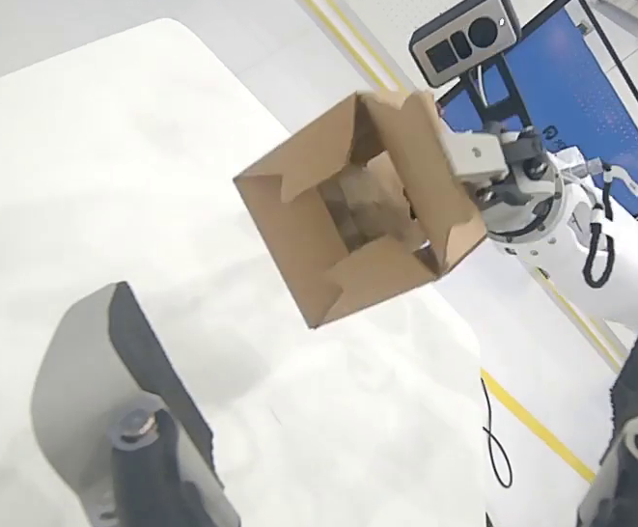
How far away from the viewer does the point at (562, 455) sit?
2016 millimeters
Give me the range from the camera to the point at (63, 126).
375 millimeters
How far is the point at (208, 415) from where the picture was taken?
331 millimeters
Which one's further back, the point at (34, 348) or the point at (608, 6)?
The point at (608, 6)
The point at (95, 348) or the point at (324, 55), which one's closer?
The point at (95, 348)
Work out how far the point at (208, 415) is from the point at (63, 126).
236 millimeters
